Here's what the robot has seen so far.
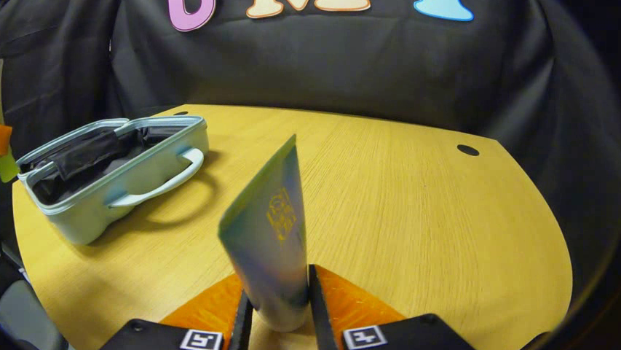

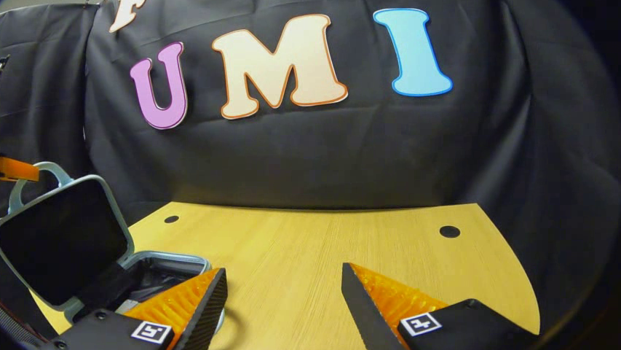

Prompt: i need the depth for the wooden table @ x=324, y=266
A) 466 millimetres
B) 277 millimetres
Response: A

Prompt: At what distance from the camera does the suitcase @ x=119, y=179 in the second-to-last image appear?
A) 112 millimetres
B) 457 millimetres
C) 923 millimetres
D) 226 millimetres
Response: D

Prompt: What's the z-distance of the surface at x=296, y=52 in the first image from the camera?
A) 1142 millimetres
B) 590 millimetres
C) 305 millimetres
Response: B

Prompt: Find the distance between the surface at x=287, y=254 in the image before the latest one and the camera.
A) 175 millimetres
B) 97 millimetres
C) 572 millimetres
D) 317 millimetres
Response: B

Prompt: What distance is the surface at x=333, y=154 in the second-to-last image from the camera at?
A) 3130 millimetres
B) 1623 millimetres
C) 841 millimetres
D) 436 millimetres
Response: D

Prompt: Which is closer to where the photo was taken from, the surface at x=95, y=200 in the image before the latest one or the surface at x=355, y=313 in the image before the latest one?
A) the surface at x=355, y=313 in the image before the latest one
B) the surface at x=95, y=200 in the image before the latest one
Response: A

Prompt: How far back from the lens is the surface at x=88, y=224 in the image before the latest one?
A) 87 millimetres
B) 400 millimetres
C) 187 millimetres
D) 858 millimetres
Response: C

